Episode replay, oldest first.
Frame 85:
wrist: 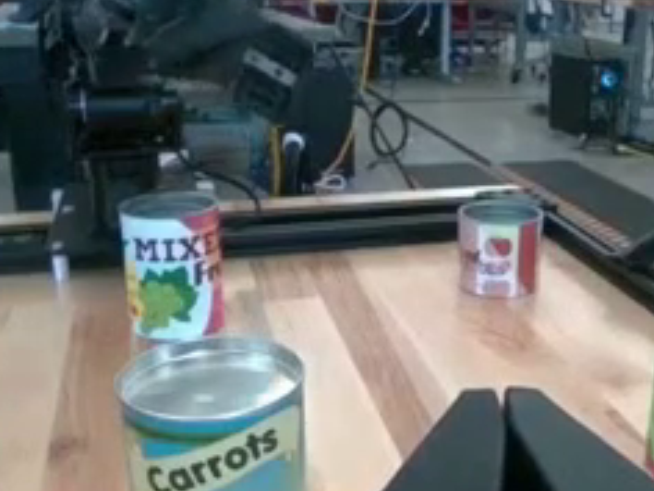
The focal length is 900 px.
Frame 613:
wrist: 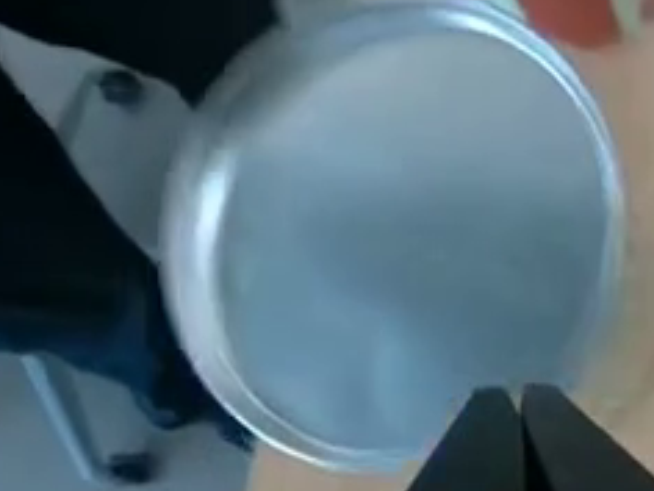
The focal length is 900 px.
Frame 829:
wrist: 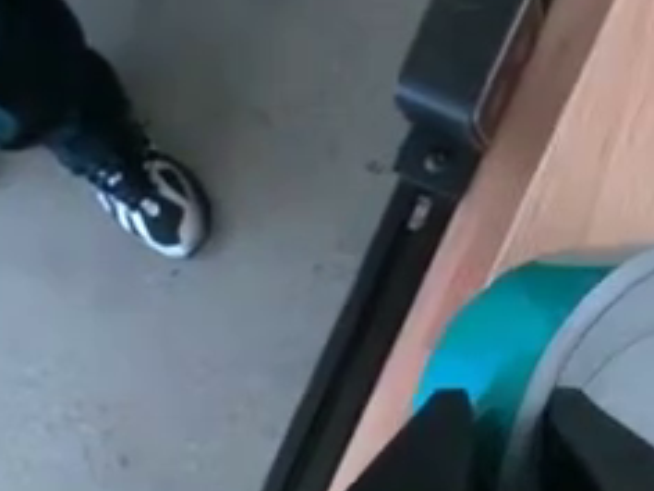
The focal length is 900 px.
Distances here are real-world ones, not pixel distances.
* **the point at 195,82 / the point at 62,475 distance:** 48.3 cm
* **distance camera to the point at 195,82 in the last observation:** 104.2 cm
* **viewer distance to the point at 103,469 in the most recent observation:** 106.5 cm
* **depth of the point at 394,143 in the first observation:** 456.7 cm
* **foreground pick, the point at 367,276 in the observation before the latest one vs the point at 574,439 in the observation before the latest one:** the point at 574,439 in the observation before the latest one
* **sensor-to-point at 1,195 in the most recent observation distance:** 109.0 cm
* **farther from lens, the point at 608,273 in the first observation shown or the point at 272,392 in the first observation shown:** the point at 608,273 in the first observation shown
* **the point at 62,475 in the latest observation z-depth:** 107.5 cm
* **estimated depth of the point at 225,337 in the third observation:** 103.4 cm
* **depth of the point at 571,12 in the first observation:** 504.5 cm
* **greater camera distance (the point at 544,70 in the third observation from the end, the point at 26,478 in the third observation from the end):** the point at 544,70 in the third observation from the end
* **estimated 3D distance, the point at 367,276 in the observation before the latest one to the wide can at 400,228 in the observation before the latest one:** 0.8 cm
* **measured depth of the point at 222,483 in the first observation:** 30.5 cm
